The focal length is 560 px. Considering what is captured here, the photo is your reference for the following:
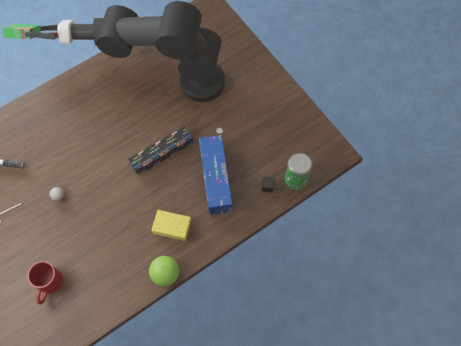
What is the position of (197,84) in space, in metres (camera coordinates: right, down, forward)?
(-0.102, -0.270, 1.722)

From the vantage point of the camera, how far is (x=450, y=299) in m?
2.23

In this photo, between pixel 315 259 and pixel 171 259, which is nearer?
pixel 171 259

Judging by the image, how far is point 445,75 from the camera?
263.7cm

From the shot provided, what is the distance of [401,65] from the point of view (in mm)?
2661

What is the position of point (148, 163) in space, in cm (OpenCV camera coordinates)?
(-23.9, -2.6, 164.6)

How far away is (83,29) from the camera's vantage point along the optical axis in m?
1.69

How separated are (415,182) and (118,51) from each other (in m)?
1.41

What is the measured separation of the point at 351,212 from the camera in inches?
93.62

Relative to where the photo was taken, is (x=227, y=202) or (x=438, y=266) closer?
(x=227, y=202)

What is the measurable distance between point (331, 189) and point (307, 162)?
0.91 meters

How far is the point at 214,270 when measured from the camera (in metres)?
2.29

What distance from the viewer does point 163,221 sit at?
157.0 cm

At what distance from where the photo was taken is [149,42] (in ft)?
5.25

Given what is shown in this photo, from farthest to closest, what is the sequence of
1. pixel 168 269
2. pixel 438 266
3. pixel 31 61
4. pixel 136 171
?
1. pixel 31 61
2. pixel 438 266
3. pixel 136 171
4. pixel 168 269

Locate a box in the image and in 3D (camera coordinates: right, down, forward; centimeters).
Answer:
(19, 31), at (-62.0, -41.7, 165.9)

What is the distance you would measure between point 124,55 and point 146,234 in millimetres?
557

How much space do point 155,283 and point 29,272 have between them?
0.33 meters
